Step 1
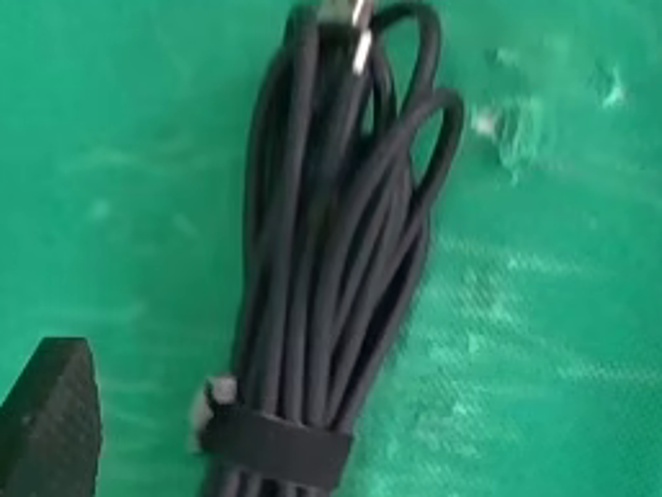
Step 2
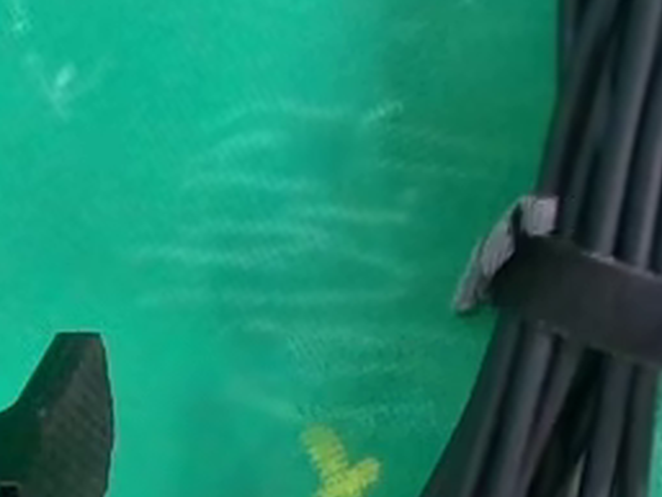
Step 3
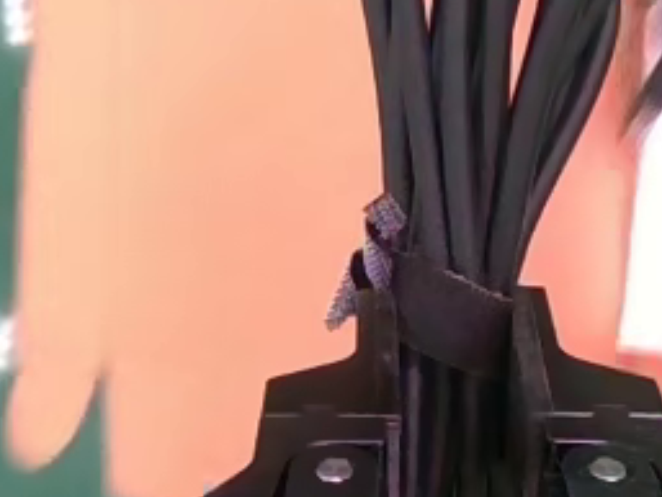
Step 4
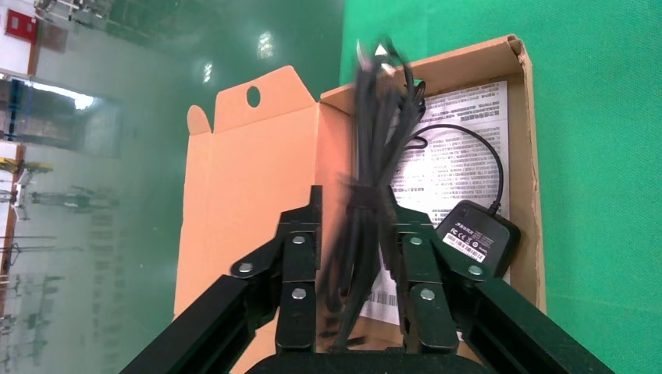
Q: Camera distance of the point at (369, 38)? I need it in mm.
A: roughly 341 millimetres
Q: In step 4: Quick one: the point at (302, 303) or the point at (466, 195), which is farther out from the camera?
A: the point at (466, 195)
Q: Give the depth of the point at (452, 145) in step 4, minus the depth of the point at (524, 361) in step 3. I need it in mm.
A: 132 millimetres
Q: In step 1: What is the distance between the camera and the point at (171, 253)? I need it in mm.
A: roughly 243 millimetres
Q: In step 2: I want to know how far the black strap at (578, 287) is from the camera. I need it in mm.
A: roughly 146 millimetres
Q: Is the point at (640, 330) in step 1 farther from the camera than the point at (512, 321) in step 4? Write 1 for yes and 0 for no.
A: 1
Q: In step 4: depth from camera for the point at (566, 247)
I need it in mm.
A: roughly 223 millimetres
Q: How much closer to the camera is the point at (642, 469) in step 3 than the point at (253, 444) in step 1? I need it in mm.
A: 97 millimetres
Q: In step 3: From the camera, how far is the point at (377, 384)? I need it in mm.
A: roughly 143 millimetres
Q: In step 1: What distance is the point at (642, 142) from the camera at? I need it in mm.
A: roughly 229 millimetres
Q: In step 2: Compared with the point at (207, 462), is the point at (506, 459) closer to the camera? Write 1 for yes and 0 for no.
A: 1
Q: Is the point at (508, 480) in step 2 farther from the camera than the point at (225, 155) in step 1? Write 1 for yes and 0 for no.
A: 0
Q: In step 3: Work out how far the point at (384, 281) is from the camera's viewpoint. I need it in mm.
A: roughly 155 millimetres
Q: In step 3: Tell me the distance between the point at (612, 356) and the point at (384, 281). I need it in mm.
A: roughly 181 millimetres
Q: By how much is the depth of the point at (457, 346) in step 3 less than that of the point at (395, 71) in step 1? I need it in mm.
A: 83 millimetres
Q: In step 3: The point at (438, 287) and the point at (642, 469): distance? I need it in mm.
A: roughly 40 millimetres
